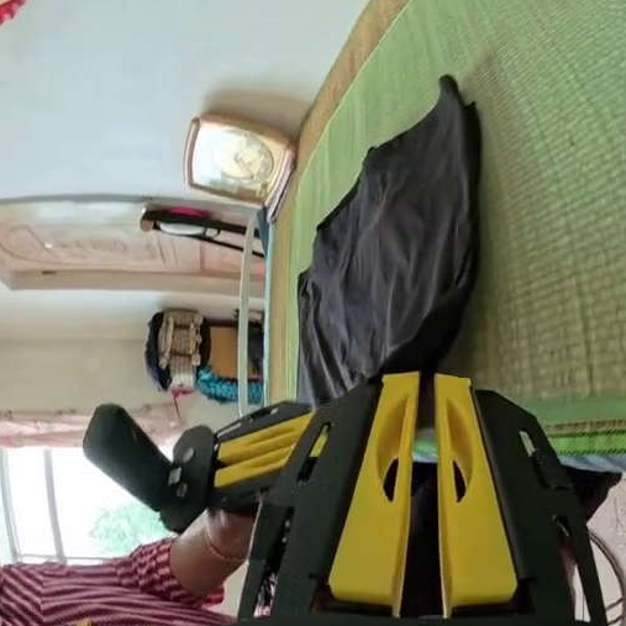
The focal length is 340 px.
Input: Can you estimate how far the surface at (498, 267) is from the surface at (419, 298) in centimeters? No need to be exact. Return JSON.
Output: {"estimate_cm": 8}
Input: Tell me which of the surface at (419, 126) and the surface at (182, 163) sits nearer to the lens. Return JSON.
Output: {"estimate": "surface at (419, 126)"}
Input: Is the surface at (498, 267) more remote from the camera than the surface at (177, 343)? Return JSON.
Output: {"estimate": false}
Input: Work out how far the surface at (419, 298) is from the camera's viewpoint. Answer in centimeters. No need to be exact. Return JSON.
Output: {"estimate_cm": 29}
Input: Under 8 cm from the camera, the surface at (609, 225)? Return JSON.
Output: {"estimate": false}
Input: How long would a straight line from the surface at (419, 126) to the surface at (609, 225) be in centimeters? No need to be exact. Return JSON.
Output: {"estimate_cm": 26}
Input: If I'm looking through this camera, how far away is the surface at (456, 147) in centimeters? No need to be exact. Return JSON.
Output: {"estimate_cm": 26}
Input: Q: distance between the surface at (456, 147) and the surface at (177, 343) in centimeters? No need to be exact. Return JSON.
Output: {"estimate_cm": 220}
